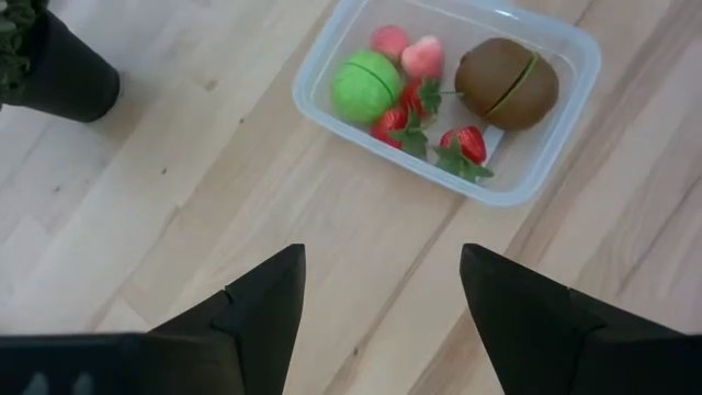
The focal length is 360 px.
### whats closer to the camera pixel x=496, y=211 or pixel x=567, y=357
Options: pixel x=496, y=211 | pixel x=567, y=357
pixel x=567, y=357

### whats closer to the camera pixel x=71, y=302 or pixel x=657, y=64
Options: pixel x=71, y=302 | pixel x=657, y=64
pixel x=657, y=64

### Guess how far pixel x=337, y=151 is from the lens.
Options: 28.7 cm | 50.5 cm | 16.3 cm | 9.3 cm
28.7 cm

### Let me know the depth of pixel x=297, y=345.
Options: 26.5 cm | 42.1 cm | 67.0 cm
26.5 cm

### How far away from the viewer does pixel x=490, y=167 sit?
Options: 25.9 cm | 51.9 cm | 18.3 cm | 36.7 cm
25.9 cm

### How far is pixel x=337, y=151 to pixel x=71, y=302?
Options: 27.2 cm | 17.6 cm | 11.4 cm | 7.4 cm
27.2 cm

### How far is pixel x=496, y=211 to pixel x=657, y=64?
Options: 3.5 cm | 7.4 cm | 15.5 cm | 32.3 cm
15.5 cm

